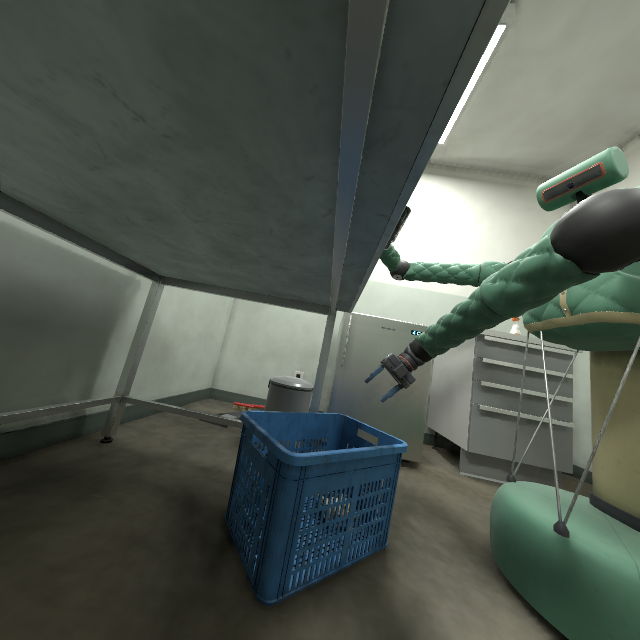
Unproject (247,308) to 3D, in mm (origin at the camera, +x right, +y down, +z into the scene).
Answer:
(-692, -110, 2194)

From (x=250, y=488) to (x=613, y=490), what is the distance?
1.10 m

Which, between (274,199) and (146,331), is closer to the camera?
(274,199)

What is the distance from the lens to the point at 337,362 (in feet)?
4.79

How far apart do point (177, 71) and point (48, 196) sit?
0.58 meters

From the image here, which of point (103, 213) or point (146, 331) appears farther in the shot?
point (146, 331)

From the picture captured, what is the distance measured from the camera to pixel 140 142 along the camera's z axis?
326mm

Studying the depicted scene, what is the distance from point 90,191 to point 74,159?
111 mm

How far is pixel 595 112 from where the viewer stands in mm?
1760

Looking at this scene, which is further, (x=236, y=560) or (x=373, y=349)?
(x=373, y=349)

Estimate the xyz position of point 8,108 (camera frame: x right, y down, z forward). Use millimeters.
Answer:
(-423, -287, 312)

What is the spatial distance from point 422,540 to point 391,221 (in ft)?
3.26

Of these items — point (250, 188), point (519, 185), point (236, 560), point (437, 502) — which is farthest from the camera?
point (519, 185)

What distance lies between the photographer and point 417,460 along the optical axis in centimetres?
134.6

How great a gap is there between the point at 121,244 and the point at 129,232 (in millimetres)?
168

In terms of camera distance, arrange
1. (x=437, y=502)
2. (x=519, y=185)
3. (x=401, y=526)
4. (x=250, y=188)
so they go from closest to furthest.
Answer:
(x=250, y=188) → (x=401, y=526) → (x=437, y=502) → (x=519, y=185)

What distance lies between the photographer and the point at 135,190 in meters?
0.45

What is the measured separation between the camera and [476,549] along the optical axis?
0.77 meters

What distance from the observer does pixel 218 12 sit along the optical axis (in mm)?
182

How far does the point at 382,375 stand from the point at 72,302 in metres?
1.50

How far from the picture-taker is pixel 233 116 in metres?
0.26

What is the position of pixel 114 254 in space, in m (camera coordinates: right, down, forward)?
(-0.770, -0.245, 0.861)

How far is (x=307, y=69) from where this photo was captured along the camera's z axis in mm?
206
